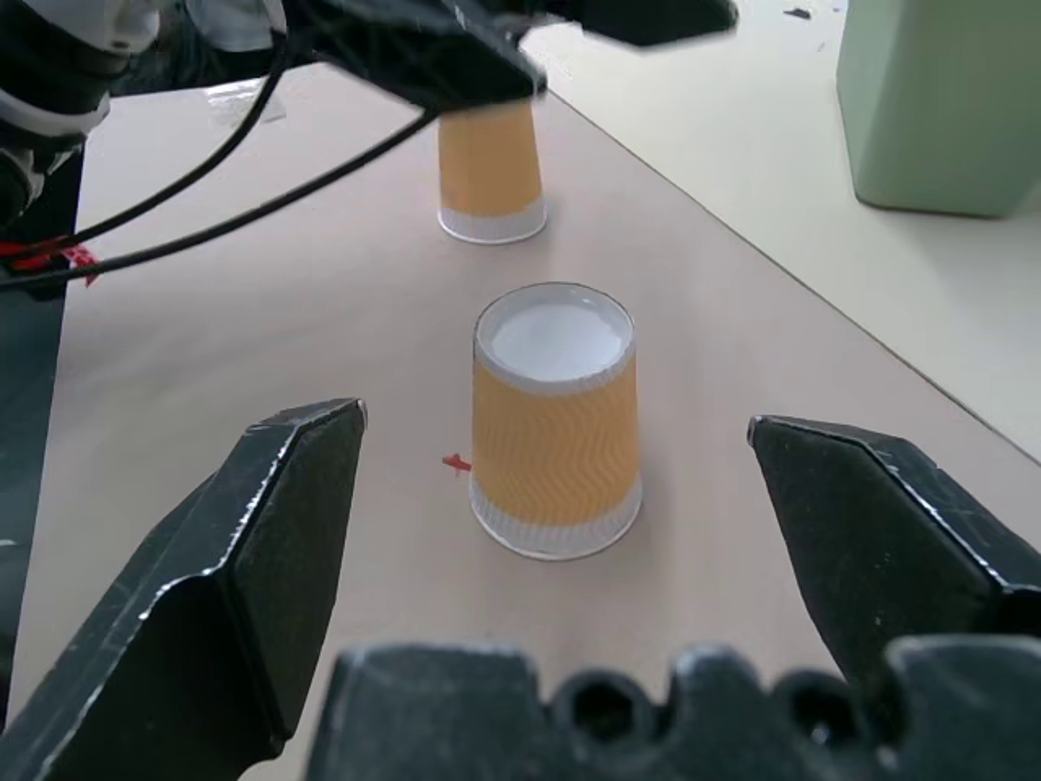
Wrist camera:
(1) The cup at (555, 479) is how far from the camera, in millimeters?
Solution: The cup at (555, 479) sits about 213 millimeters away.
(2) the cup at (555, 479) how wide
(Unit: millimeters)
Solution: Approximately 56 millimeters.
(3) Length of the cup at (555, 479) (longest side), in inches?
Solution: I'd guess 4.0 inches.
